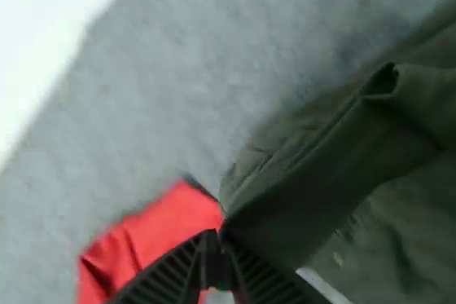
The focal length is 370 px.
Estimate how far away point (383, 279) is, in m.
0.220
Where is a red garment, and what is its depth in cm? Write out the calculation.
Position in the image: (119, 262)
Endpoints: (76, 290), (210, 195)
Apparent size = √((210 - 76)² + (290 - 195)²) = 164 px
Real size ≈ 14.5 cm
Distance from the camera = focal length × real size / apparent size = 370 × 14.5 / 164 = 32.7 cm
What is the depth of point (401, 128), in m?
0.201
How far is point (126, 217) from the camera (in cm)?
35.4
